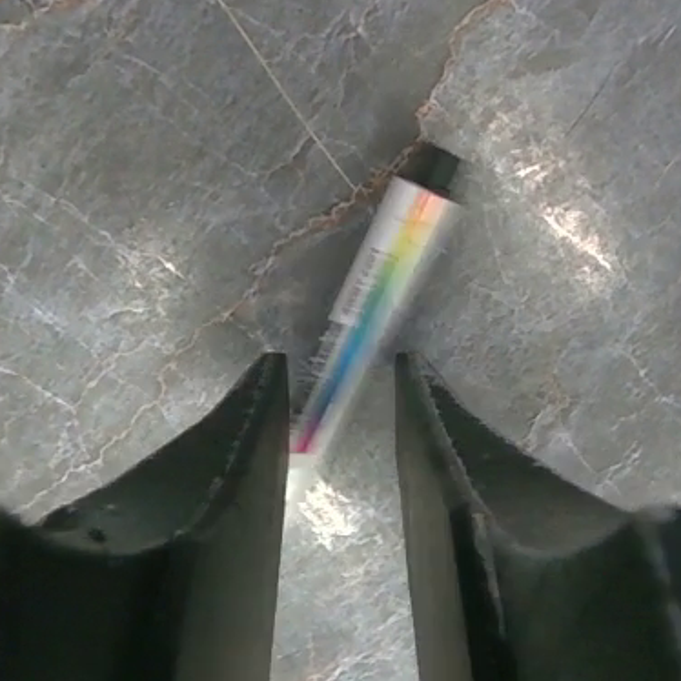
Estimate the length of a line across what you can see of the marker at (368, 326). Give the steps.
True size ≈ 1.2 cm
Opposite edges: (333, 309), (388, 336)
Apparent size = sqrt((388 - 333)^2 + (336 - 309)^2) = 61 px
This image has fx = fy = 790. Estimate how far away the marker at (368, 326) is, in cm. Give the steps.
Distance = focal length * true size / apparent size = 790 * 1.2 / 61 = 15.5 cm
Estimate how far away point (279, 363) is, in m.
0.136
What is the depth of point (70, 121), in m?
0.149
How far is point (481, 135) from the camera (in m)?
0.146
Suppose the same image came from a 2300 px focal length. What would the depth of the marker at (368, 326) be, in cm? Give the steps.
Distance = focal length * true size / apparent size = 2300 * 1.2 / 61 = 45.2 cm
